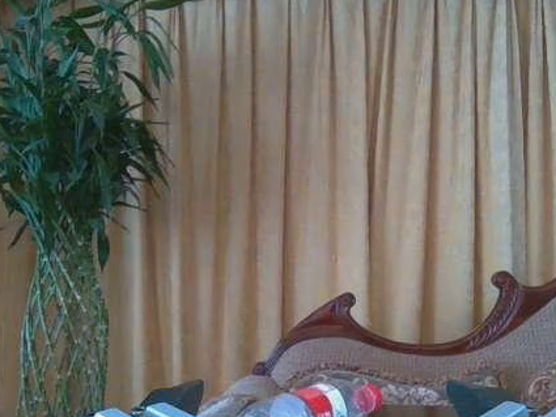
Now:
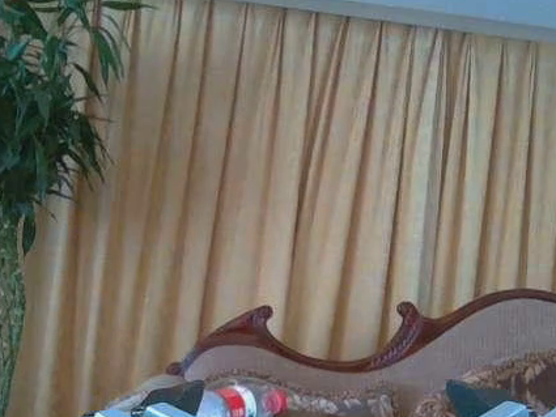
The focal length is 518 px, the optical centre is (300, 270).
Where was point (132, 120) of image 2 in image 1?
[190, 122]
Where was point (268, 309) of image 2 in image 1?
[350, 296]
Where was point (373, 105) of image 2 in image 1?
[437, 64]
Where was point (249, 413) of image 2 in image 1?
[338, 414]
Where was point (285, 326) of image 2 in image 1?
[371, 312]
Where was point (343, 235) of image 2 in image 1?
[421, 209]
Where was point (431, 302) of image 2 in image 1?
[529, 269]
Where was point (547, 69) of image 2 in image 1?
out of view
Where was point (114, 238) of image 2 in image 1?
[187, 243]
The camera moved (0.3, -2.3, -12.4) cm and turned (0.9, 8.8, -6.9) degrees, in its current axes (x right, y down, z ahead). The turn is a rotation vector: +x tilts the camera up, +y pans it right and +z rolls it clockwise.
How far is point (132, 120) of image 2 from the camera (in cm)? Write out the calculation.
Same point in image 1: (190, 122)
Lens distortion: small
Without the rotation = (190, 122) rotated by (-0.9, -8.8, 6.9) degrees = (124, 107)
Disparity in y = 107 - 120 = -13 px
Pixels from centre = 107 - 270 = -163 px
Depth = (focal length * move down - pixels from centre * move ahead) / disparity = (518 * (-2.3) - (-163) * (-12.4)) / (-13) = (-1191.4 - 2021.2) / (-13) = -3212.6 / (-13) = 247.1 cm
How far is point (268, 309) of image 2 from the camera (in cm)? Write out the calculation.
Same point in image 1: (350, 296)
Lens distortion: small
Without the rotation = (350, 296) rotated by (-0.9, -8.8, 6.9) degrees = (266, 305)
Disparity in y = 305 - 309 = -4 px, too small to triangulate
Estimated depth ≈ 201.3 cm
